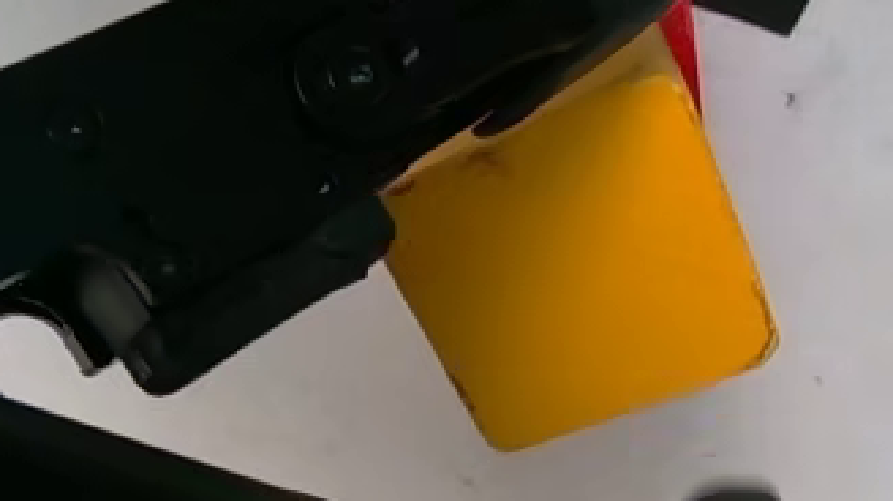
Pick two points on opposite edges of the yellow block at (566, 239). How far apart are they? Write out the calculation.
Actual size ≈ 4.7 cm
Edge pixels: (405, 294), (725, 187)
Size in the image = √((725 − 405)² + (294 − 187)²) = 337 px
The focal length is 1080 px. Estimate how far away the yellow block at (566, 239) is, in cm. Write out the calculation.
Depth = focal length × actual size / size in the image = 1080 × 4.7 / 337 = 15.1 cm
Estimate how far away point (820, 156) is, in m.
0.244
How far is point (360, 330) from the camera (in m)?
0.274
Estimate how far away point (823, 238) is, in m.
0.254
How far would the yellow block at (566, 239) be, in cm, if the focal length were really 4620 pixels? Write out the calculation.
Depth = focal length × actual size / size in the image = 4620 × 4.7 / 337 = 64.4 cm
